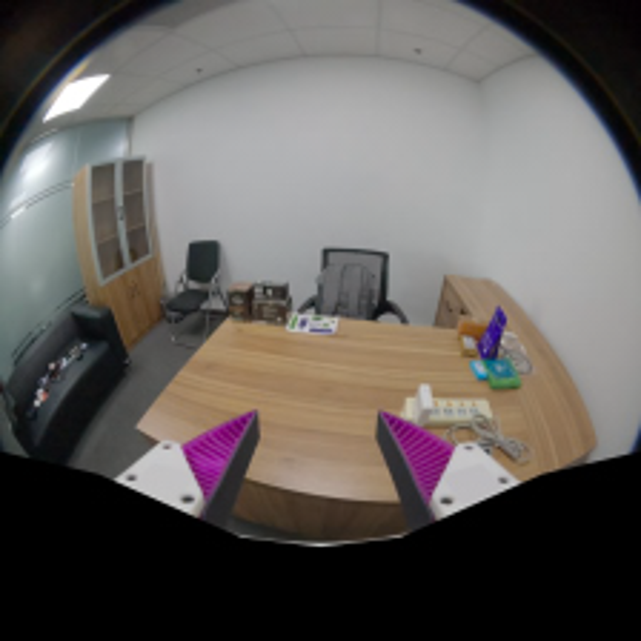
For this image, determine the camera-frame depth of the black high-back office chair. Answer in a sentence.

The camera sees the black high-back office chair at a depth of 1.40 metres.

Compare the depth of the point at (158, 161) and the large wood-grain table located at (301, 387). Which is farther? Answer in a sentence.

Between the point at (158, 161) and the large wood-grain table located at (301, 387), the object deeper in the scene is the point at (158, 161).

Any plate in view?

no

